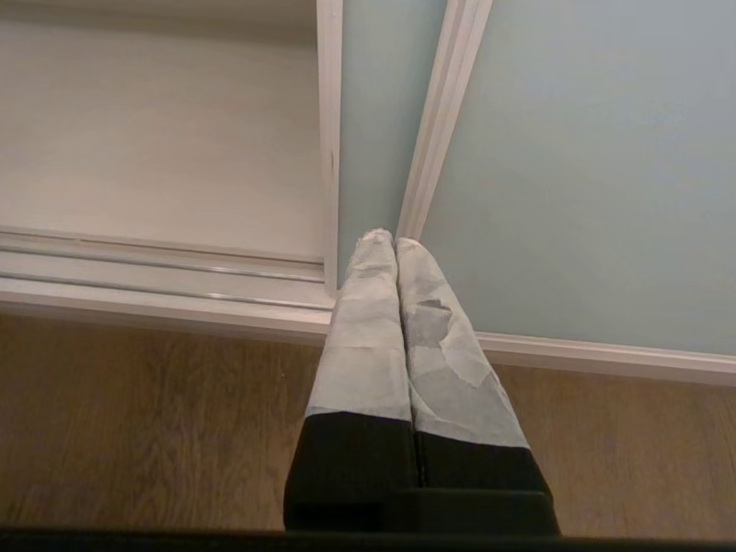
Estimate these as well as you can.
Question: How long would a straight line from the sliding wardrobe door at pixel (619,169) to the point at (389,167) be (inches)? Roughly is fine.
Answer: 7

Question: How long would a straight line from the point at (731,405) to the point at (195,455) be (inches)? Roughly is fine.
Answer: 30

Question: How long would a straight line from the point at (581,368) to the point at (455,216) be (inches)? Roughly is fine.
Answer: 16

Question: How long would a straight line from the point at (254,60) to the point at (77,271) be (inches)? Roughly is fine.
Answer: 18

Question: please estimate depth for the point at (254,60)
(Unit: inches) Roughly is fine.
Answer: 33

